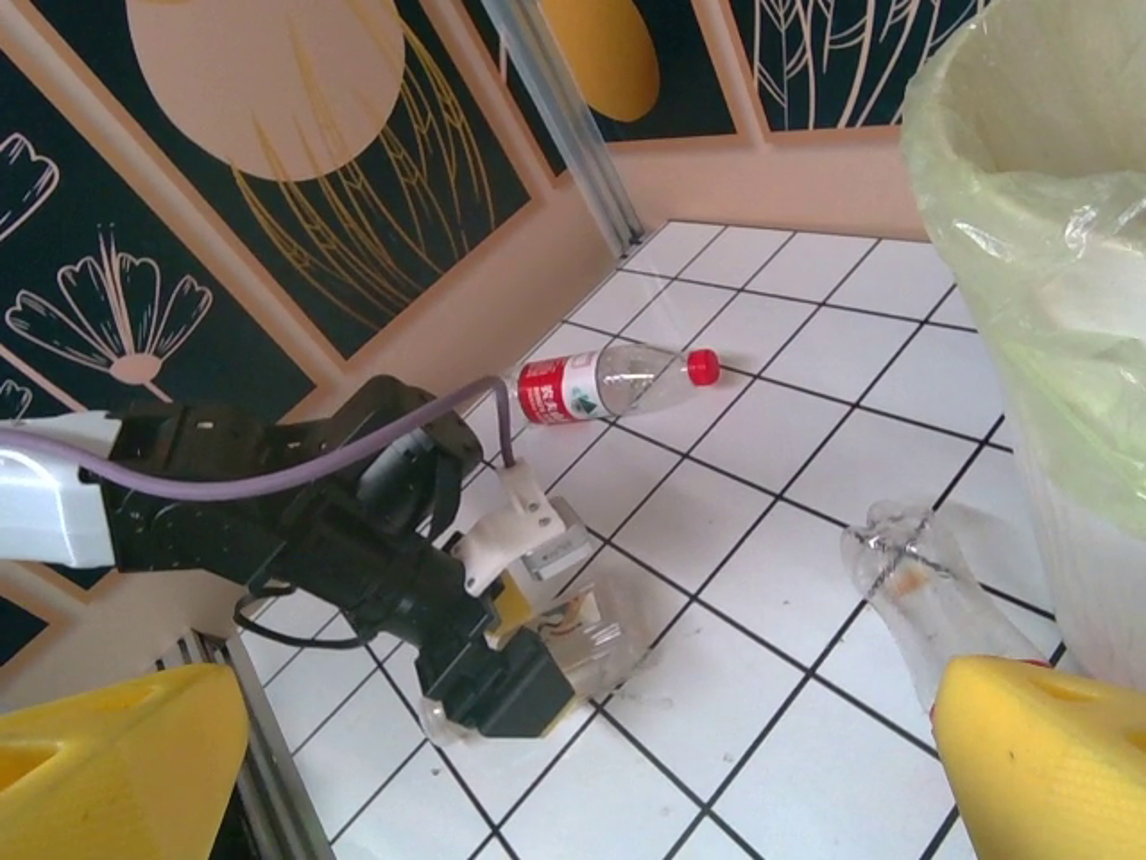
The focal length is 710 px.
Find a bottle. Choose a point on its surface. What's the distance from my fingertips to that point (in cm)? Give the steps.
Where the fingertips would meet: at (588, 698), depth: about 9.3 cm
Bottle: at (634, 377), depth: about 64.2 cm
Forward = object depth - fingertip depth = 64.2 - 9.3 = 54.9 cm
Right of the fingertips: about 5.4 cm
Down from the fingertips: about -8.9 cm
Distance = sqrt(forward^2 + right^2 + down^2) = sqrt(54.9^2 + 5.4^2 + (-8.9)^2) = 55.9 cm
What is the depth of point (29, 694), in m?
0.702
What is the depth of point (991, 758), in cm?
8.1
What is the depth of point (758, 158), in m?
0.724
